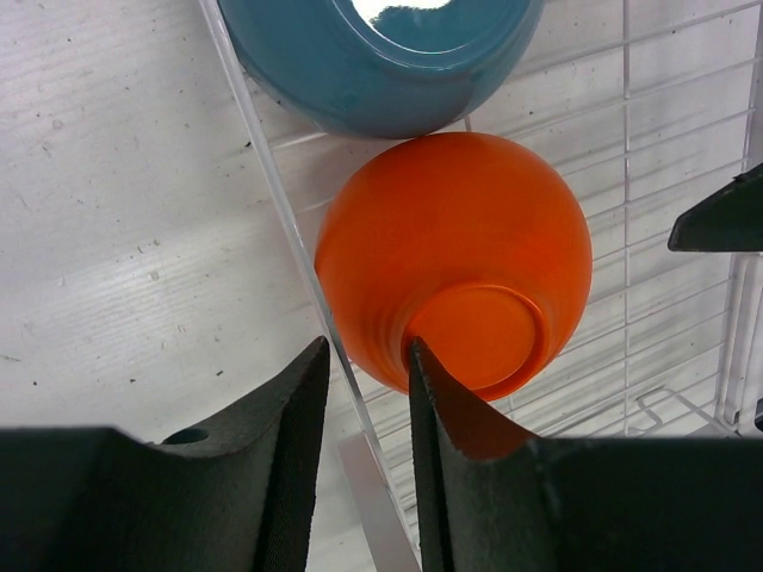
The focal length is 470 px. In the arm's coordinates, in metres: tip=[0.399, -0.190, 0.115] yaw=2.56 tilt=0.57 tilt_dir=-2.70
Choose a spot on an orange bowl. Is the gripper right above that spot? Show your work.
Orange bowl: at (454, 243)
Going straight down, the gripper lands at: (349, 341)
Gap right in the image ≈ 0.030 m
Gap up in the image ≈ 0.038 m
Image right, in the arm's axes = (cos(yaw), sin(yaw)) = (cos(2.56), sin(2.56)) = (-0.836, 0.549)
Image up, in the arm's axes = (-sin(yaw), cos(yaw)) = (-0.549, -0.836)
Move = gap right × image right + gap up × image up = 0.030 × (-0.836, 0.549) + 0.038 × (-0.549, -0.836) = (-0.046, -0.015) m
Target = tip + move = (0.399, -0.190) + (-0.046, -0.015) = (0.353, -0.205) m
Length of the move = √((-0.046)² + (-0.015)²) = 0.048 m
Lined up (within 0.02 m)? 0.048 ≥ 0.02, so no
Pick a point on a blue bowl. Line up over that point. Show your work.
Blue bowl: at (372, 68)
Going straight down, the gripper lands at: (349, 341)
Gap right in the image ≈ 0.007 m
Gap up in the image ≈ 0.087 m
Image right, in the arm's axes = (cos(yaw), sin(yaw)) = (cos(2.56), sin(2.56)) = (-0.836, 0.549)
Image up, in the arm's axes = (-sin(yaw), cos(yaw)) = (-0.549, -0.836)
Move = gap right × image right + gap up × image up = 0.007 × (-0.836, 0.549) + 0.087 × (-0.549, -0.836) = (-0.054, -0.069) m
Target = tip + move = (0.399, -0.190) + (-0.054, -0.069) = (0.345, -0.259) m
Length of the move = √((-0.054)² + (-0.069)²) = 0.088 m
Lined up before moving (within 0.02 m)? 0.088 ≥ 0.02, so no
